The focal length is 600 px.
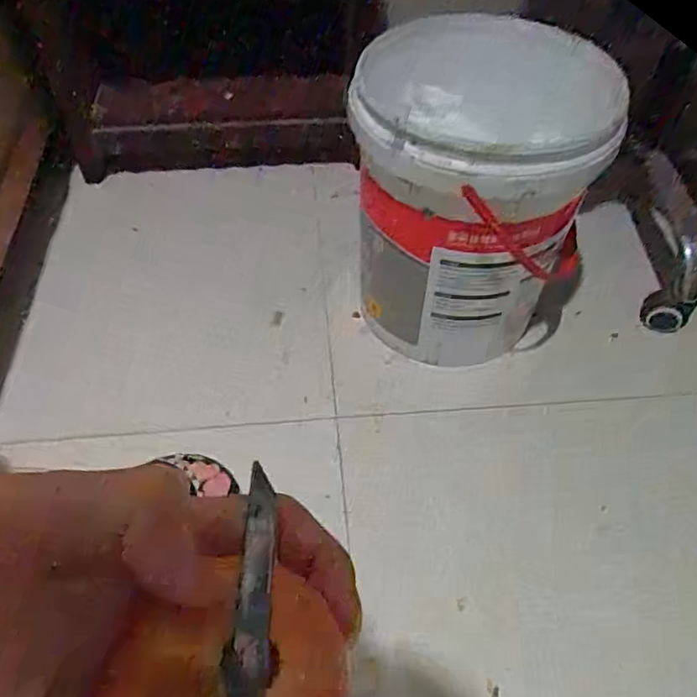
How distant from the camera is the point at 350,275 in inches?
33.11

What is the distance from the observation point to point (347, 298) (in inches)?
34.72

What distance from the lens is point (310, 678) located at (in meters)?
0.163

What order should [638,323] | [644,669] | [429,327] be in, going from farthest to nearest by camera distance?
[638,323] > [429,327] > [644,669]

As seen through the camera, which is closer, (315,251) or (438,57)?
(438,57)

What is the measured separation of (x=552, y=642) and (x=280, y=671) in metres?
0.589

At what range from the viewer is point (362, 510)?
76.1cm

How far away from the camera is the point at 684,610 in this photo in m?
0.658

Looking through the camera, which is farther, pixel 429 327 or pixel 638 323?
pixel 638 323

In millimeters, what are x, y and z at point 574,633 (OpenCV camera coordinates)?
(246, 310, 652)

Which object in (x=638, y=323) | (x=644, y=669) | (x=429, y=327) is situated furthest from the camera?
(x=638, y=323)

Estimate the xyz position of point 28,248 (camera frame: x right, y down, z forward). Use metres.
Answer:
(-0.431, -0.134, 0.805)

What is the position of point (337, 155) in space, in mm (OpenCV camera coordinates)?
(-14, -240, 749)

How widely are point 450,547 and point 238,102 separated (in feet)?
2.133

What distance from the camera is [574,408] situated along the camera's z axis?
2.673 ft

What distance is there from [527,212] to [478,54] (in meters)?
0.233

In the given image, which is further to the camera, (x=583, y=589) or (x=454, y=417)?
(x=454, y=417)

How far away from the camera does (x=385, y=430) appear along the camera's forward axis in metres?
0.810

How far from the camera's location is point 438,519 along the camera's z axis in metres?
0.747

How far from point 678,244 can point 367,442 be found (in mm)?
532

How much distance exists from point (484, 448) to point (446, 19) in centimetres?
51.5

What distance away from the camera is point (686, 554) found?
69.8cm

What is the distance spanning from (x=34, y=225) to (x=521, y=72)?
2.161 ft
